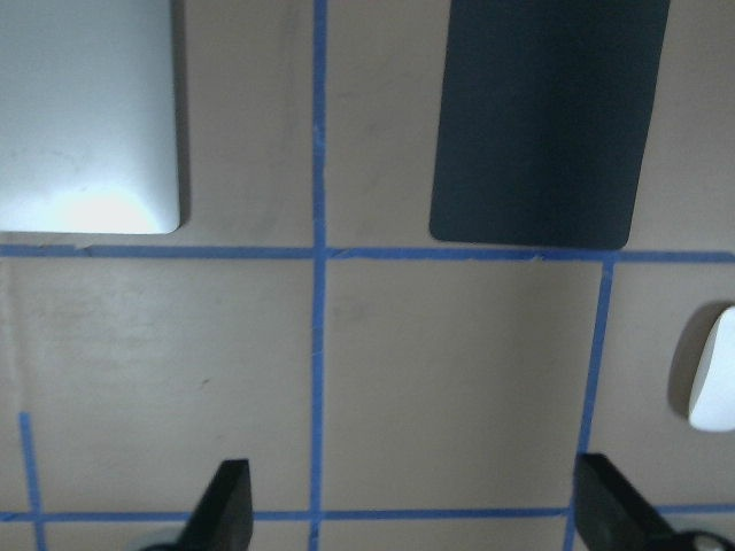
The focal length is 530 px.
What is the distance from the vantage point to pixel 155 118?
381 millimetres

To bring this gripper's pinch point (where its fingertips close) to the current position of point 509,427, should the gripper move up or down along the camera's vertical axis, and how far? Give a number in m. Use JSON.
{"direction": "down", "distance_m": 0.073}

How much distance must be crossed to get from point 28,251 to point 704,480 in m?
0.61

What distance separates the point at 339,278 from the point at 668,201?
26.9cm

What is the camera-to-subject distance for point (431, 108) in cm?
39.6

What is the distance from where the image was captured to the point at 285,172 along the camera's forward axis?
401 mm

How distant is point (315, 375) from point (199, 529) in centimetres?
33.2

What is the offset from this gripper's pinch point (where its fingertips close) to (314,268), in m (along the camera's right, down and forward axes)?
(-0.055, -0.065, 0.260)

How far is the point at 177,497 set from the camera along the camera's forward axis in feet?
1.52

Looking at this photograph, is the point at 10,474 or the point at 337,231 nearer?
the point at 337,231

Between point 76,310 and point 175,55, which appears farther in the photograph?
point 76,310

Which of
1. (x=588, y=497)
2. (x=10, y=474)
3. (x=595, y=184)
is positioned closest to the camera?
(x=588, y=497)

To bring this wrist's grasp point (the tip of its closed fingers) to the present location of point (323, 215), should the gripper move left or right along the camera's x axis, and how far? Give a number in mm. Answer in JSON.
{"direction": "left", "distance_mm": 47}

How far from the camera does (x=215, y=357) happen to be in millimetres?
434

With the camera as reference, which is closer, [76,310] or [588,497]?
[588,497]

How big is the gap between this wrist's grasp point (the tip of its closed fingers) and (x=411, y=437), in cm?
31.3

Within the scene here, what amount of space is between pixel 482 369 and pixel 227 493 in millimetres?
349

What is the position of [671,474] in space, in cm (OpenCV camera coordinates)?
(27.6, 18.0, 48.5)

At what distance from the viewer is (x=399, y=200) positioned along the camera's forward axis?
411 mm

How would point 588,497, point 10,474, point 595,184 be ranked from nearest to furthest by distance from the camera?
point 588,497 → point 595,184 → point 10,474

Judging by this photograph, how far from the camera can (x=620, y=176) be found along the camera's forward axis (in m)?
0.41

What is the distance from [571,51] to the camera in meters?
0.39

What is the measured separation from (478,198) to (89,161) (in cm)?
29.0

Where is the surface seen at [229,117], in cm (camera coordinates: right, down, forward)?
(-10.2, -11.7, 39.0)

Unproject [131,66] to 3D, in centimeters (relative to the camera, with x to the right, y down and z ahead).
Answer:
(-16.6, -14.8, 37.3)

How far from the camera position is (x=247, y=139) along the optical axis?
394mm

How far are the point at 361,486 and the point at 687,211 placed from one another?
35.6cm
